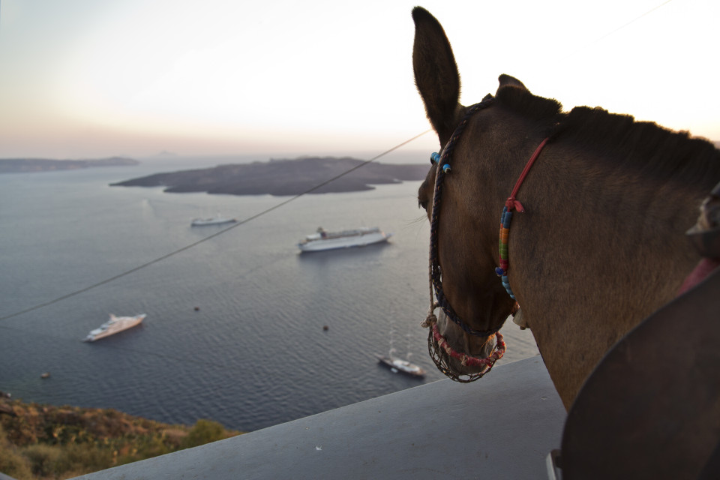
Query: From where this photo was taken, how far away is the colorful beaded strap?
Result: About 735 millimetres.
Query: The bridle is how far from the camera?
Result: About 957 millimetres from the camera.
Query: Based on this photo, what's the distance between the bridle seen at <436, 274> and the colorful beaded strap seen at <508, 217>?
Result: 253 millimetres
